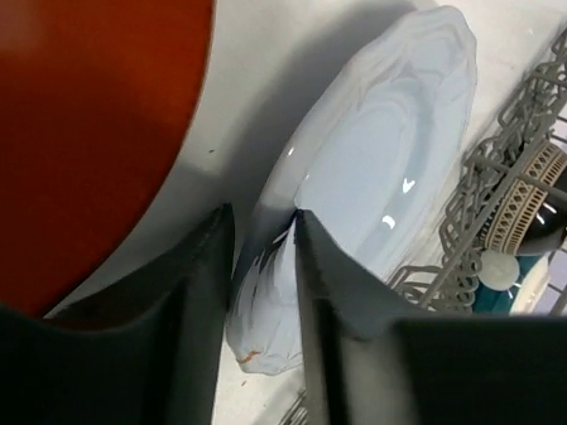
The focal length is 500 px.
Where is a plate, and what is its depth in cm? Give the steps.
Location: (370, 155)
Edges: (255, 370), (449, 7)
Apparent size = √((449 - 255)² + (370 - 7)²) = 412 px
Real size ≈ 14.6 cm
Distance from the camera = focal length · real size / apparent size = 500 · 14.6 / 412 = 17.7 cm
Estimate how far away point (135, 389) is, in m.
0.06
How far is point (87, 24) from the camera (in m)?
0.08
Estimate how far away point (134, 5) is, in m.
0.08
